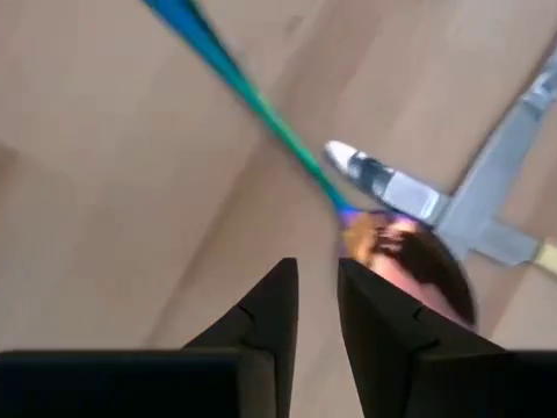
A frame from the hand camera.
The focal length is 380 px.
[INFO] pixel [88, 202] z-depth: 14cm
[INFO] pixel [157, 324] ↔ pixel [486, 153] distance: 16cm
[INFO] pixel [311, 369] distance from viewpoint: 16cm
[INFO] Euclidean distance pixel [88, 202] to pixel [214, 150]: 5cm
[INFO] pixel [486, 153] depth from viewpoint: 16cm
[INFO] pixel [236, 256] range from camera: 15cm
